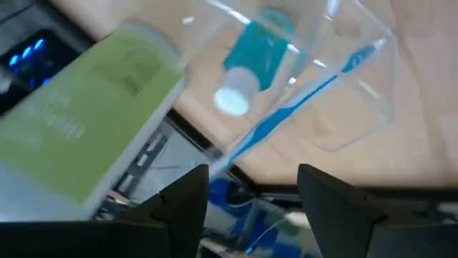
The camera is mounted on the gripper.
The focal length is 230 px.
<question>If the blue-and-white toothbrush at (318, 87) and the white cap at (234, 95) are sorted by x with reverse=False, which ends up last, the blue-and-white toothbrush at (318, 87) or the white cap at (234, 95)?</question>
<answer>the blue-and-white toothbrush</answer>
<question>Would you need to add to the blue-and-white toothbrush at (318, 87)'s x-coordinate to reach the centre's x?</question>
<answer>no</answer>
